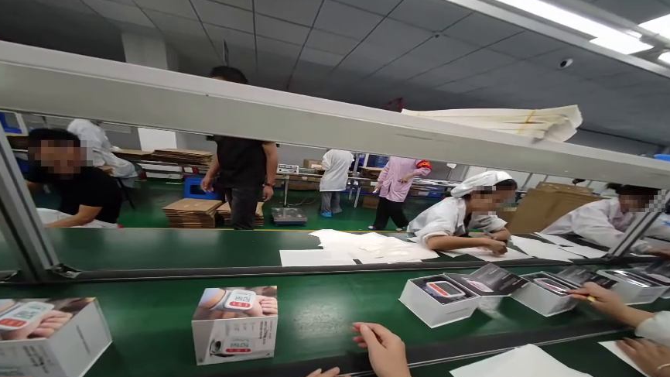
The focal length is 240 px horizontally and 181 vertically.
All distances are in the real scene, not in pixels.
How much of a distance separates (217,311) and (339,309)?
0.986ft

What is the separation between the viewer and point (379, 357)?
12.70 inches

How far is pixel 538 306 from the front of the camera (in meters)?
0.597

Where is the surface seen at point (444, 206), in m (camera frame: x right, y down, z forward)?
(0.526, 0.119, 1.160)

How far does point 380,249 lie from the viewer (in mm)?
901

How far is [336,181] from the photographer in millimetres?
3480

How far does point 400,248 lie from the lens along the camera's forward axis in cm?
93.0

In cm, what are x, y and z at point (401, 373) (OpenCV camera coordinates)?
(10.2, 36.6, 30.5)

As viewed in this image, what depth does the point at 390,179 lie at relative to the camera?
3.102 m

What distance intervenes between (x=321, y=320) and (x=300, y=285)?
17.3 cm

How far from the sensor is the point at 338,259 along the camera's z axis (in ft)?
2.522

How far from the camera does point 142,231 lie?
172.5cm

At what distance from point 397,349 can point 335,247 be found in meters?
0.554

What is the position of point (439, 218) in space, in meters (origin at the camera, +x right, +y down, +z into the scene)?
(0.480, 0.185, 1.098)

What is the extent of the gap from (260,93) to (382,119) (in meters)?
0.124

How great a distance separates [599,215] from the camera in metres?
1.502
